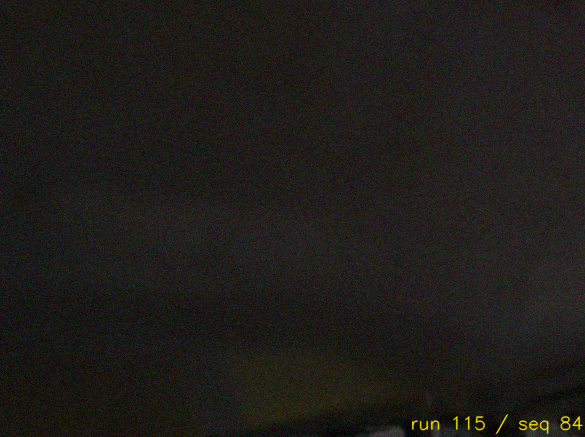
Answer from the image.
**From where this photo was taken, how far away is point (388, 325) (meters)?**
0.04 meters

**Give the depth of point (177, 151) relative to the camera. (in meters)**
0.04 meters

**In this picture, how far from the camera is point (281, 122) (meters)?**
0.04 meters

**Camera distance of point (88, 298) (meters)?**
0.04 meters

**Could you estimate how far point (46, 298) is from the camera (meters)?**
0.04 meters

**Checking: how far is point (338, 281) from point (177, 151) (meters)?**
0.01 meters

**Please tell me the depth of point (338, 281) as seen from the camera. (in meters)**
0.04 meters

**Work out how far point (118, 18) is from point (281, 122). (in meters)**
0.01 meters

